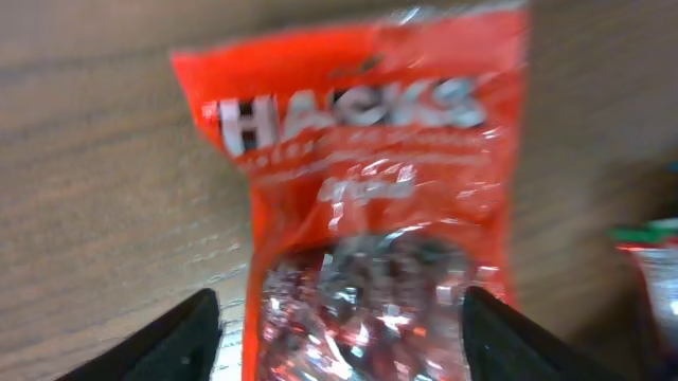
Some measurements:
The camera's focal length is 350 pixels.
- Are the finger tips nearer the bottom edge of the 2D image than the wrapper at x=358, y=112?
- Yes.
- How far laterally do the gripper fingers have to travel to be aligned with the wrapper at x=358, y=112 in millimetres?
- 7 mm to the right or so.
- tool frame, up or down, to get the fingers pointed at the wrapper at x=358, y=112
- It's up in the gripper's frame.
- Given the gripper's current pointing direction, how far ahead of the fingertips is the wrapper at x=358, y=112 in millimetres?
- The wrapper at x=358, y=112 is 29 mm ahead.
